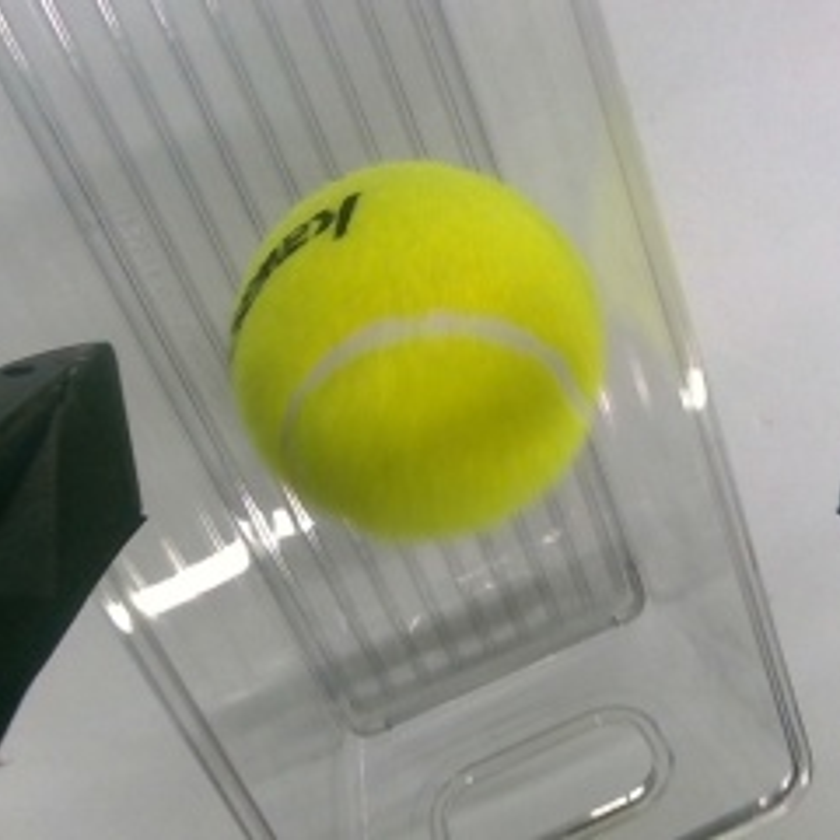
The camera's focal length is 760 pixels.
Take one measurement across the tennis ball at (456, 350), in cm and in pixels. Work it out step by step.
Real span ≈ 6.4 cm
Edges: (232, 350), (603, 350)
Apparent span = 603 − 232 = 371 px
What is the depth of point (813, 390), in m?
0.211
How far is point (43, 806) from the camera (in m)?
0.201
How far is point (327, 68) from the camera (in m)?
0.166
